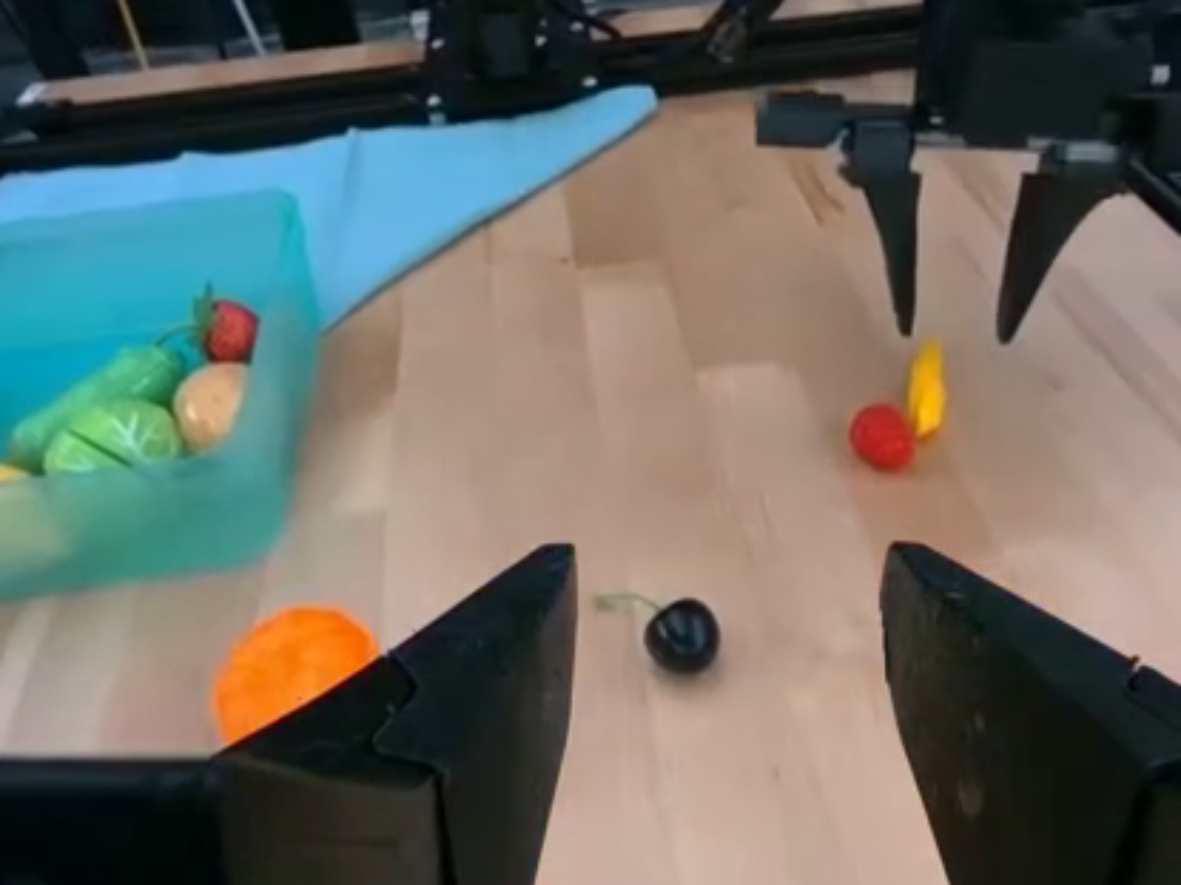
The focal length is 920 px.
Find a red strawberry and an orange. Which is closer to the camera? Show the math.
Red strawberry: pixel (880, 428), depth ≈ 37.1 cm
Orange: pixel (305, 653), depth ≈ 28.2 cm
Depths: 28.2 < 37.1
Closer: orange
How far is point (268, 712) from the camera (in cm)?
27.3
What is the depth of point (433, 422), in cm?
41.5
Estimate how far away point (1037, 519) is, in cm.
35.5
